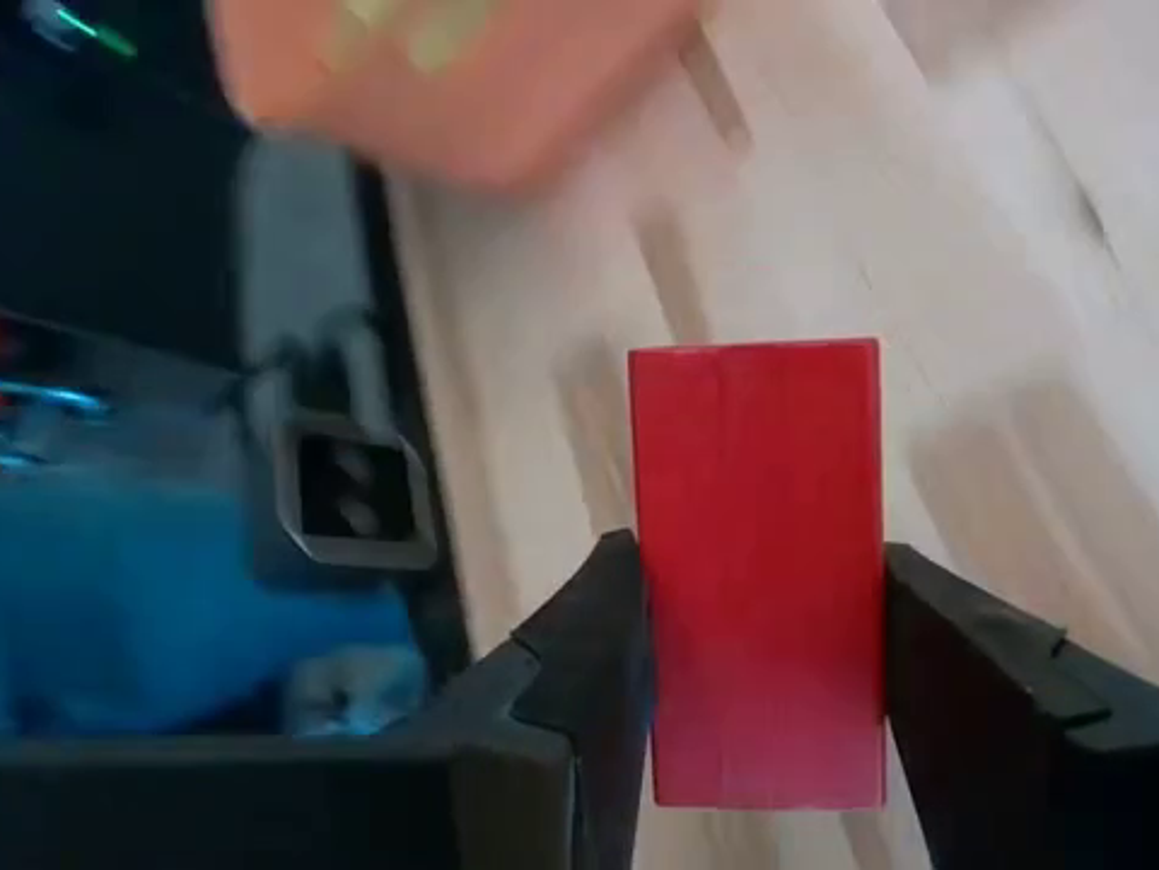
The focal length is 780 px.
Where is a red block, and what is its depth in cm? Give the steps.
Position in the image: (756, 424)
Endpoints: (753, 346), (765, 807)
Size in the image = √((765 - 753)² + (807 - 346)²) = 461 px
Actual size ≈ 5.6 cm
Distance = focal length · actual size / size in the image = 780 · 5.6 / 461 = 9.5 cm
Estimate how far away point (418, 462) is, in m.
0.25
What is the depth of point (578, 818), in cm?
6.5
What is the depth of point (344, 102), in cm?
19.8
